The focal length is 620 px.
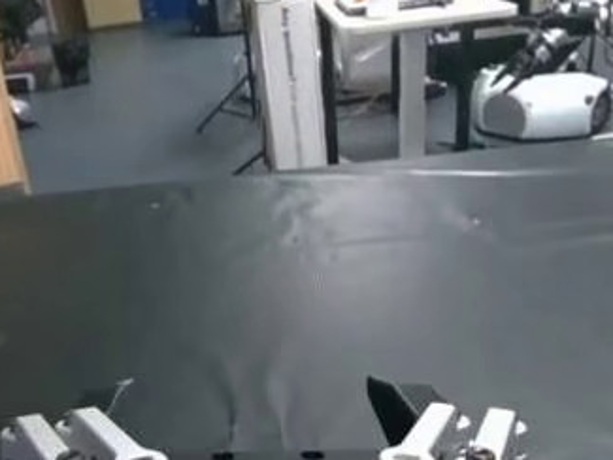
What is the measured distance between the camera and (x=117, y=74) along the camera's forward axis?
5042 millimetres

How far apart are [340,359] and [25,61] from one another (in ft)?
17.657

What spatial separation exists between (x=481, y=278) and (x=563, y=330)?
0.068 m

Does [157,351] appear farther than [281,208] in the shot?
No

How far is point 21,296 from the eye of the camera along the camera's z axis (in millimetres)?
450

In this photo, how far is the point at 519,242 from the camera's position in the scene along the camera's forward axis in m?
0.476

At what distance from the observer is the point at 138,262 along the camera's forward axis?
1.596 ft

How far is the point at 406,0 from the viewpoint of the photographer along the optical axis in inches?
54.77

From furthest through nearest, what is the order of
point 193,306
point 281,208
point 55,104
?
point 55,104 → point 281,208 → point 193,306

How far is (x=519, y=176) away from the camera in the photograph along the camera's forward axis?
579 millimetres

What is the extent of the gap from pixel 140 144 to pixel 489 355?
3.221 metres

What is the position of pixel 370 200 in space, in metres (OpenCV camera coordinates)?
(0.054, -0.025, 0.555)

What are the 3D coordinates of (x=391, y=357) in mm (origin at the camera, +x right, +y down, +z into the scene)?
(48, 74, 370)

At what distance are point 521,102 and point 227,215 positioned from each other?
2401mm

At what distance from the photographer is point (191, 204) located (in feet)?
1.897

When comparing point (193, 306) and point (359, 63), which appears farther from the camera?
point (359, 63)

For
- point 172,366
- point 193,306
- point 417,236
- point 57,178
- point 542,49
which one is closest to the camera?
point 172,366

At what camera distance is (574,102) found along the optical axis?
2.724 metres

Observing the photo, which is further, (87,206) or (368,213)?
(87,206)

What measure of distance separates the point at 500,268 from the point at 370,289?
0.298 feet

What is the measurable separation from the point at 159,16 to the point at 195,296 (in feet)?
25.358

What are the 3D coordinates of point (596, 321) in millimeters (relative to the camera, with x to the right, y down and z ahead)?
(169, 54, 390)

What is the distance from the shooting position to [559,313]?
15.64 inches
